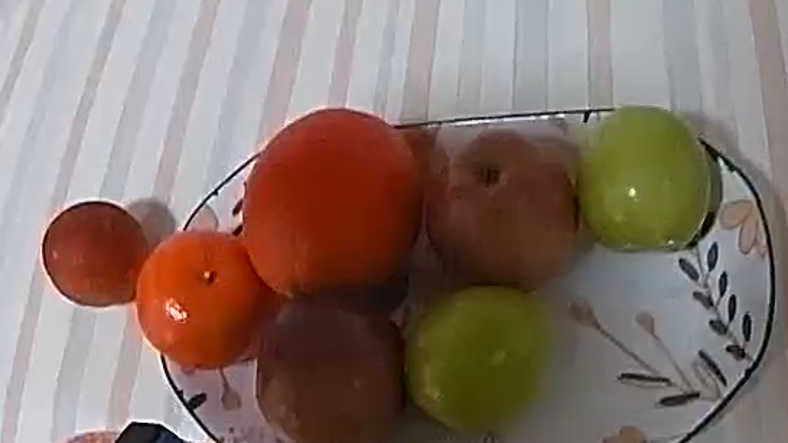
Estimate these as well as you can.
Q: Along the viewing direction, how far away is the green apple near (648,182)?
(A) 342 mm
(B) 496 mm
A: A
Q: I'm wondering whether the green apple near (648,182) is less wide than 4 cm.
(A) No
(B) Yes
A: A
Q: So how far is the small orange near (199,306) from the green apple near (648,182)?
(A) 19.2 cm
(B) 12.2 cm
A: A
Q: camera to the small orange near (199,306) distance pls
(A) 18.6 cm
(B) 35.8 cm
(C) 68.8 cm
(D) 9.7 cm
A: B
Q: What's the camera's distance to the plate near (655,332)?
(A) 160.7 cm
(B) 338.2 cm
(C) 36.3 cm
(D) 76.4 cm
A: C
